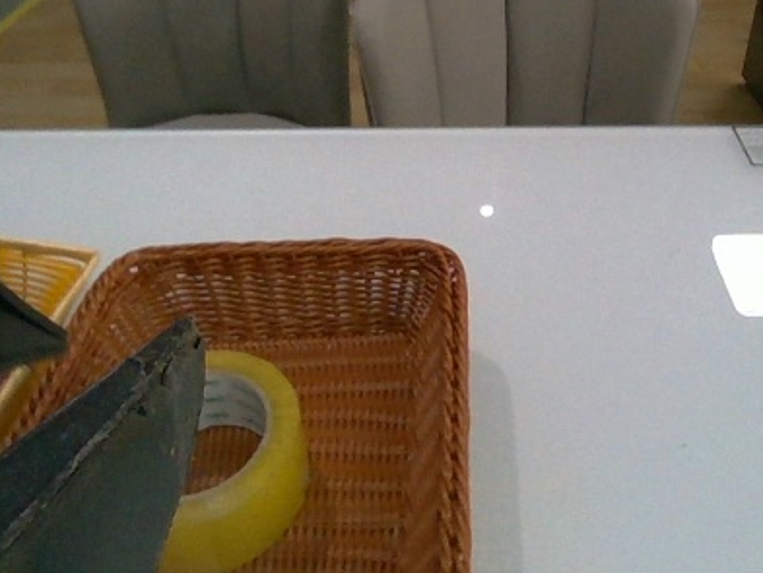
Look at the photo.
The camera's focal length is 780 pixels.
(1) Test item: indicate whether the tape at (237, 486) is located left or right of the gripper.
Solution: left
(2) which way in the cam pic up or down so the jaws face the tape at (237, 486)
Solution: down
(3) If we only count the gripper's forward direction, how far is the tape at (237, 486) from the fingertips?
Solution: 7.0 inches
